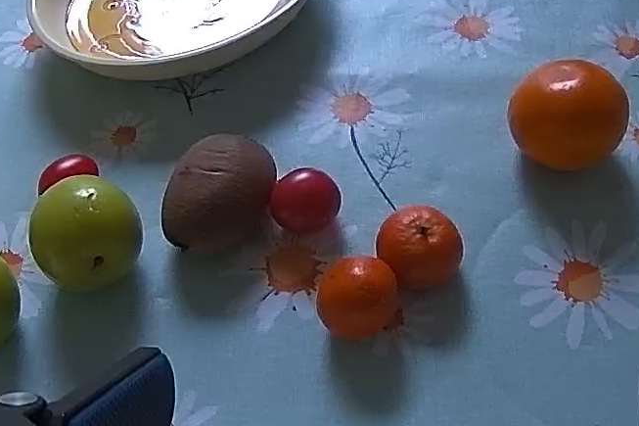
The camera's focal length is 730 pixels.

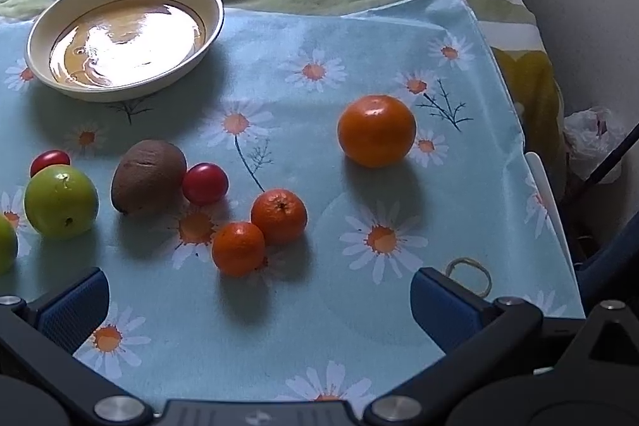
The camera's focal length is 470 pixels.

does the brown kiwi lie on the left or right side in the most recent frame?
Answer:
left
